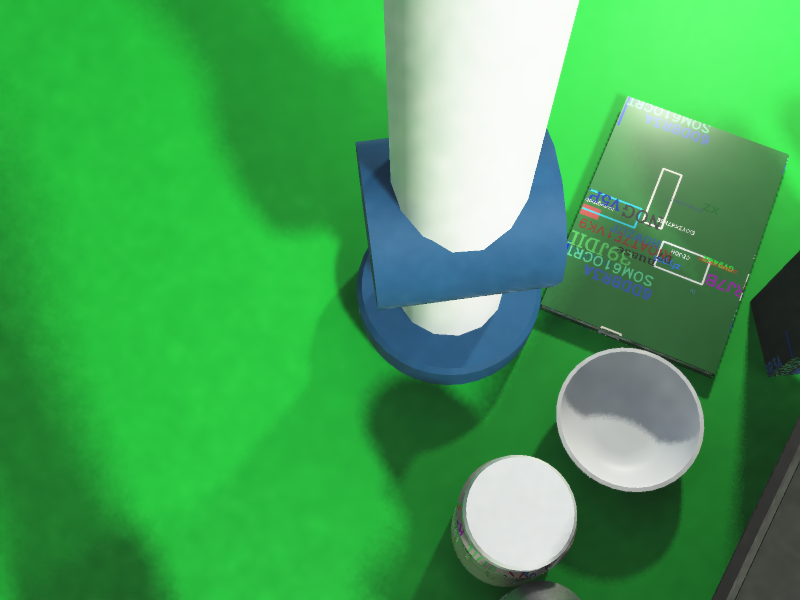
From where this photo was taken, how far away is the book at (668, 236), in centimeters? Reply in plain English.
The book at (668, 236) sits about 74.7 cm away.
From where this photo was taken, how far away is the point at (566, 190), in centimeters? Reply in plain English.
The point at (566, 190) sits about 77.5 cm away.
From where this photo was taken, how far away is the jar at (513, 520), in centimeters? Reply in plain English.
The jar at (513, 520) sits about 57.4 cm away.
From where this photo was taken, how far away is the bowl at (630, 420), in centimeters? Reply in plain English.
The bowl at (630, 420) sits about 70.1 cm away.
From where this photo was taken, how far away is the point at (83, 22), in centimeters? Reply in plain English.
The point at (83, 22) sits about 83.9 cm away.
From where this photo was taken, how far away is the point at (402, 86), in centimeters? Reply in plain English.
The point at (402, 86) sits about 42.1 cm away.
I'm trying to figure out if the point at (531, 444) or the point at (444, 97) is closer to the camera. Which? Reply in plain English.
Closer: the point at (444, 97)
What's the depth of the point at (751, 261) in this frame, in centimeters? Reply in plain English.
Somewhere near 73.8 cm.
